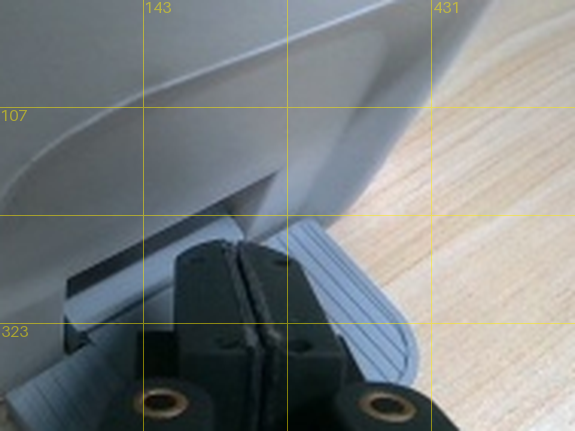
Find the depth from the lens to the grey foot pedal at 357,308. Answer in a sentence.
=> The grey foot pedal at 357,308 sits 10.9 centimetres from the camera.
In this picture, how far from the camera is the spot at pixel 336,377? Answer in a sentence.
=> The spot at pixel 336,377 lies at roughly 7.5 centimetres from the camera.
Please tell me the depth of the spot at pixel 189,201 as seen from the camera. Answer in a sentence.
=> The image puts the spot at pixel 189,201 at a depth of 8.3 centimetres.
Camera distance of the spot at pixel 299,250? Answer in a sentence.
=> Measured from the camera, the spot at pixel 299,250 is 11.9 centimetres away.
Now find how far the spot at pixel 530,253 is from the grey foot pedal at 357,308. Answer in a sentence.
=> The straight-line distance between the grey foot pedal at 357,308 and the spot at pixel 530,253 is 7.1 centimetres.
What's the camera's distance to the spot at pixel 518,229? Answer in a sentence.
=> The spot at pixel 518,229 sits 16.8 centimetres from the camera.
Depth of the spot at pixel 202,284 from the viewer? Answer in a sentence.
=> The camera is separated from the spot at pixel 202,284 by 8.8 centimetres.
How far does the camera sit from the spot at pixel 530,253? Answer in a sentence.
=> The distance between the camera and the spot at pixel 530,253 comes out to 16.4 centimetres.
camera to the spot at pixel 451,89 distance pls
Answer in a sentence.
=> From the viewpoint of this photo, the spot at pixel 451,89 is 19.7 centimetres away.
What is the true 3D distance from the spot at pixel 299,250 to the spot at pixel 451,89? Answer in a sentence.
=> Between the spot at pixel 299,250 and the spot at pixel 451,89, the distance is 9.8 centimetres.
